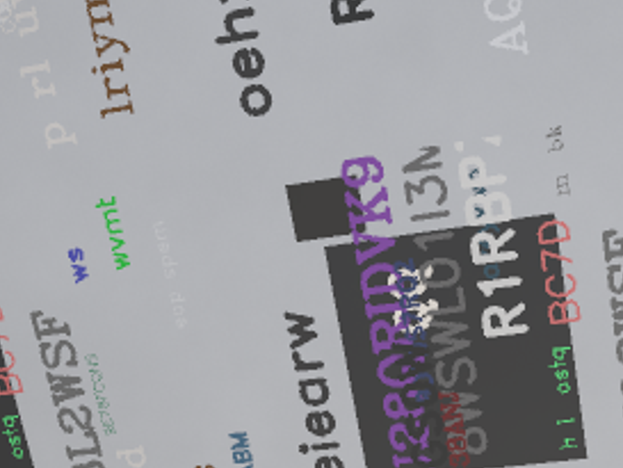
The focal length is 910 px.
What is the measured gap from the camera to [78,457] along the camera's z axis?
27.2 cm

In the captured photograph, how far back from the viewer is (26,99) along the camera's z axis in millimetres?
263

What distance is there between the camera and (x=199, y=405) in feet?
0.853

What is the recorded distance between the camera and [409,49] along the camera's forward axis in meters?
0.233

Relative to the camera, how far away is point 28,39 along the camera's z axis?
0.856 ft
